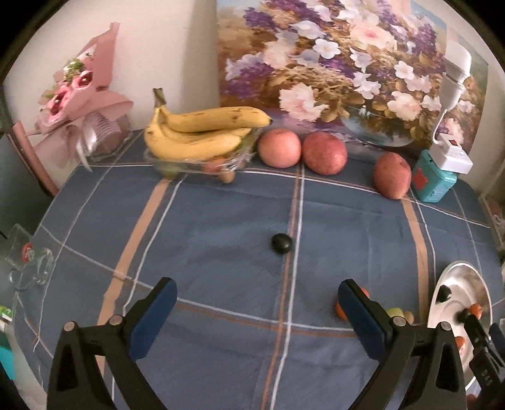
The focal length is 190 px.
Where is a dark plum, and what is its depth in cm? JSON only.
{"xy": [282, 243], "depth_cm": 22.9}
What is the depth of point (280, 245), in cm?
23.0
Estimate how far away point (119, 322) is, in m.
0.06
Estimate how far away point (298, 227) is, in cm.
25.5
